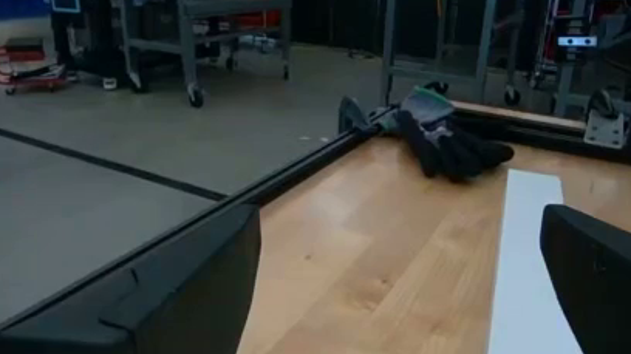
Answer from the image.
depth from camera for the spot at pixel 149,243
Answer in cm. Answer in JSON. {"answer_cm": 44.6}
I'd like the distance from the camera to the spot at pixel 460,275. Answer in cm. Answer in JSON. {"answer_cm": 42.2}
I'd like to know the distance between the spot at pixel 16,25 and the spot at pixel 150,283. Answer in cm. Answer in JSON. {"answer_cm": 595.0}
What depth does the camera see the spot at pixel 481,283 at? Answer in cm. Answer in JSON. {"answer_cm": 41.3}
